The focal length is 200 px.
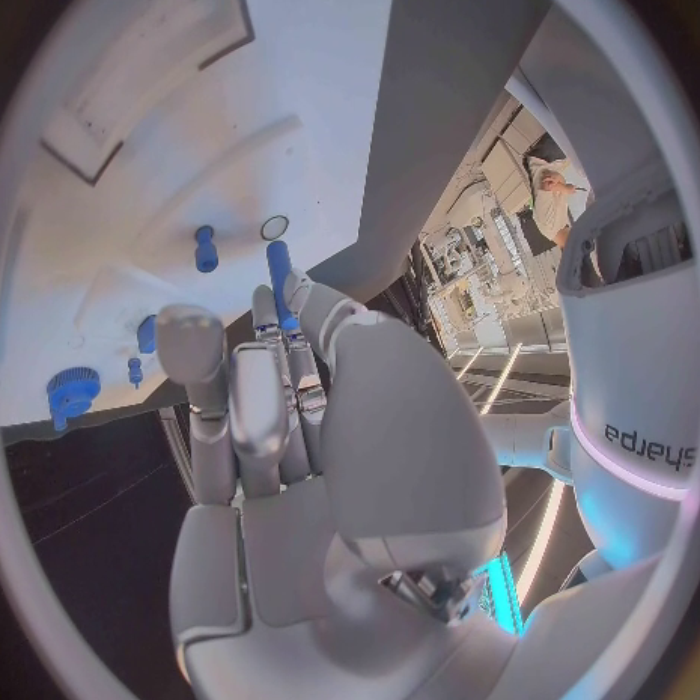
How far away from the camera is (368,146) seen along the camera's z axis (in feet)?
0.39

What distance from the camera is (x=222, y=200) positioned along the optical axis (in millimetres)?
89

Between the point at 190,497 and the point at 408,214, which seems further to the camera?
the point at 190,497

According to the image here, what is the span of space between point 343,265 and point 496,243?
2812 millimetres

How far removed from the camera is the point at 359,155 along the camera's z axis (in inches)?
4.85

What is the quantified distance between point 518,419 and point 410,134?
432mm

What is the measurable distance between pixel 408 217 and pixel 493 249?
2.75 metres

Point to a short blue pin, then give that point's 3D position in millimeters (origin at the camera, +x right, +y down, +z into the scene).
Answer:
(203, 247), at (-81, -46, 91)

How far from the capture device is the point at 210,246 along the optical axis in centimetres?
9.3

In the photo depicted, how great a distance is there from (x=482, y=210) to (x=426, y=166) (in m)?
2.61

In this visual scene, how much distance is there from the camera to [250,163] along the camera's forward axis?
0.08 metres

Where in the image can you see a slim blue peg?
[276, 274]

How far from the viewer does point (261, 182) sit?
0.10 metres

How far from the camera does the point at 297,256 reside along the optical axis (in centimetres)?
19.4

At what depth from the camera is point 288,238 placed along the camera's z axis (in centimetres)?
15.9

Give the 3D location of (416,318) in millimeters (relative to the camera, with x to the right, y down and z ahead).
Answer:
(235, -90, 697)

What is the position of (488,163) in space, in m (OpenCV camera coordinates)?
(1.418, -1.529, 1.457)

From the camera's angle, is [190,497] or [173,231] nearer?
[173,231]

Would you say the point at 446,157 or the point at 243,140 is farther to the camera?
the point at 446,157
